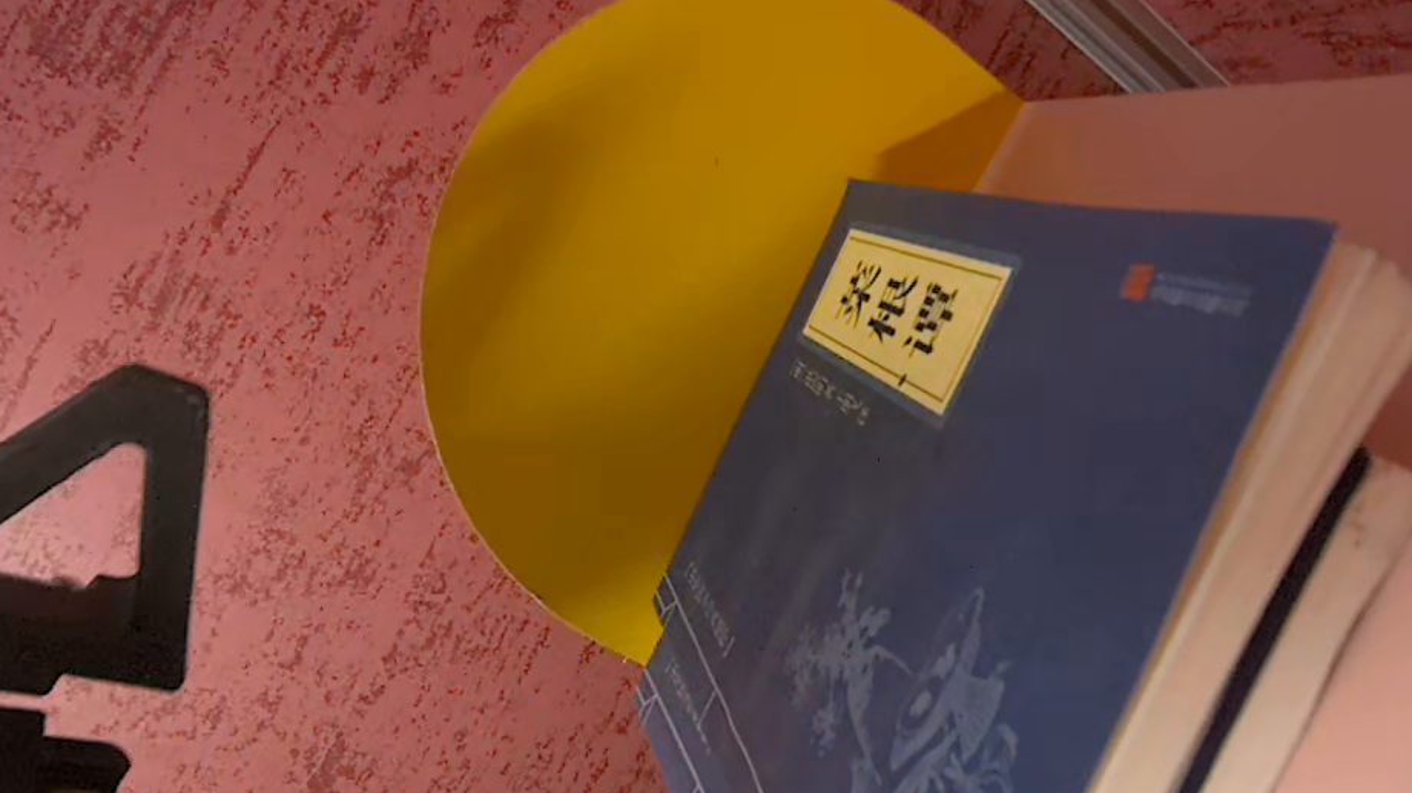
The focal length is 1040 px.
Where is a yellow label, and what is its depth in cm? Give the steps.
Location: (903, 299)
Edges: (871, 375), (932, 247)
Size in the image = sqrt((932 - 871)^2 + (375 - 247)^2) = 142 px
True size ≈ 3.0 cm
Distance from the camera = focal length * true size / size in the image = 1040 * 3.0 / 142 = 22.0 cm
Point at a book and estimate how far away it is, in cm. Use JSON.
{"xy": [1056, 408], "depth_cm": 17.1}
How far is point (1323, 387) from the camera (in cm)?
13.4
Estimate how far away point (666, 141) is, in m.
0.292
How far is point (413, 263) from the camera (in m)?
0.570
